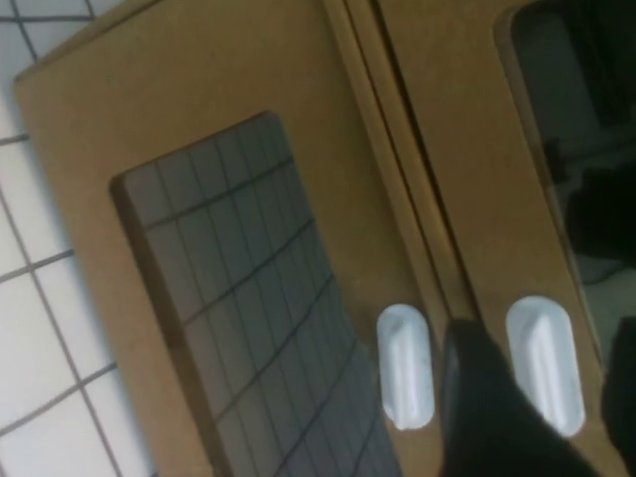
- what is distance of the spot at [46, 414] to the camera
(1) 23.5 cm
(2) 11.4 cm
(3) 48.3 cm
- 1
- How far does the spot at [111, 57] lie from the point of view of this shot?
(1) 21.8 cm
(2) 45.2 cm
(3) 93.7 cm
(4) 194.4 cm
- 1
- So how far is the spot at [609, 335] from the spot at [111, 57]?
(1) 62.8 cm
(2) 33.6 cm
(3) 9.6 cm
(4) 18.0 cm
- 4
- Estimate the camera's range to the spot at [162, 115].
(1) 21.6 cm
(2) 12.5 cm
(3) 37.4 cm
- 1
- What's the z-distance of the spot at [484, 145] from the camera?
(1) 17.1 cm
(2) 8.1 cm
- 1
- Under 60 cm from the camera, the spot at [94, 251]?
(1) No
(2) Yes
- 2
